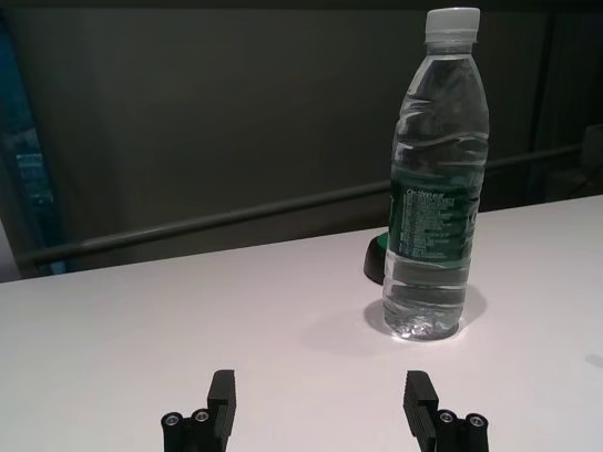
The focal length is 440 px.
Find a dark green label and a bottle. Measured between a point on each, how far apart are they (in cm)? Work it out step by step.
Dark green label: at (432, 216), depth ≈ 29.2 cm
Bottle: at (440, 144), depth ≈ 27.9 cm
Difference in the image plane ≈ 4.5 cm
Depth difference = 29.2 - 27.9 = 1.3 cm
Distance = √(difference in the image plane² + depth difference²) = √(4.5² + 1.3²) = 4.7 cm
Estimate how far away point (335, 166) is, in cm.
99.7
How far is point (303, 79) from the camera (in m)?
0.89
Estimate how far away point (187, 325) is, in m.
0.37
